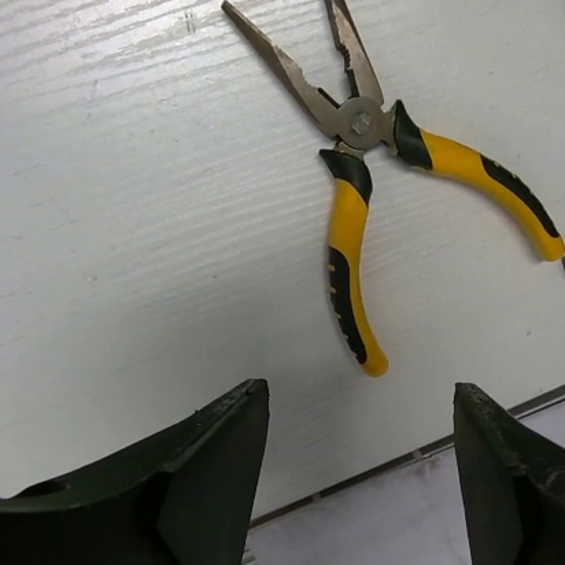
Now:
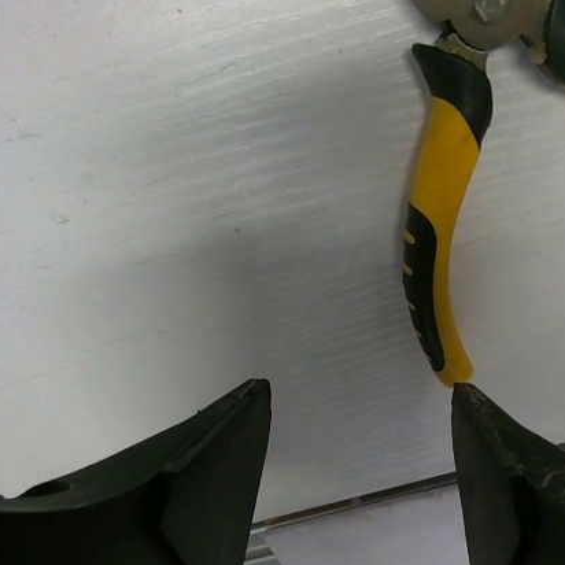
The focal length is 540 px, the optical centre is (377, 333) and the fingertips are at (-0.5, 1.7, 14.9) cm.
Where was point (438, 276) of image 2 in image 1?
[353, 291]
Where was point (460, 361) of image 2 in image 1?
[377, 354]
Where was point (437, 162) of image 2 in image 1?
[343, 219]
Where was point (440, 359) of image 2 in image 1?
[363, 353]
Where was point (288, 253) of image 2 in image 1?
[250, 290]
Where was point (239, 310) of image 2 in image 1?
[216, 337]
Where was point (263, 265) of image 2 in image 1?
[233, 300]
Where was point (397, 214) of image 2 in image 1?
[321, 257]
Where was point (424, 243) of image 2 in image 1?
[341, 269]
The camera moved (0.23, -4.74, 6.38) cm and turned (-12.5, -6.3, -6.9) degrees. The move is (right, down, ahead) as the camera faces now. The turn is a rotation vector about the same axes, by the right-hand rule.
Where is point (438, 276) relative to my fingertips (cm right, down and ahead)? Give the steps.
Same point in image 1: (353, 291)
Lens distortion: small
Without the rotation = (353, 291) rotated by (12.5, 6.3, 6.9) degrees = (426, 169)
Shift in y = 169 - 276 = -107 px
Pixels from centre = 169 - 333 = -164 px
Depth = (focal length * move down - pixels from centre * move ahead) / shift = (540 * (-4.74) - (-164) * 6.38) / (-107) = (-2559.6 - (-1046.32)) / (-107) = -1513.28 / (-107) = 14.1 cm
Right of the camera = (x - centre x) * depth / focal length = (438 - 377) * 14.1 / 540 = 1.6 cm
Down from the camera = (y - centre y) * depth / focal length = (276 - 333) * 14.1 / 540 = -1.5 cm
From the fingertips = (right, down, depth) - fingertips = (1.6, -1.5, 14.1) - (-0.5, 1.7, 14.9) = (2.1, -3.2, -0.8) cm
Would the fingertips close on that exact spot? no
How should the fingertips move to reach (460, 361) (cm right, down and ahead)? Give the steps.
Same point in image 1: (377, 354)
Lens distortion: small
Without the rotation = (377, 354) rotated by (12.5, 6.3, 6.9) degrees = (442, 239)
Shift in y = 239 - 361 = -122 px
Pixels from centre = 239 - 333 = -94 px
Depth = (focal length * move down - pixels from centre * move ahead) / shift = (540 * (-4.74) - (-94) * 6.38) / (-122) = (-2559.6 - (-599.72)) / (-122) = -1959.88 / (-122) = 16.1 cm
Right of the camera = (x - centre x) * depth / focal length = (460 - 377) * 16.1 / 540 = 2.5 cm
Down from the camera = (y - centre y) * depth / focal length = (361 - 333) * 16.1 / 540 = 0.8 cm
From the fingertips = (right, down, depth) - fingertips = (2.5, 0.8, 16.1) - (-0.5, 1.7, 14.9) = (3.0, -0.9, 1.2) cm
Would the fingertips close on that exact spot? maybe
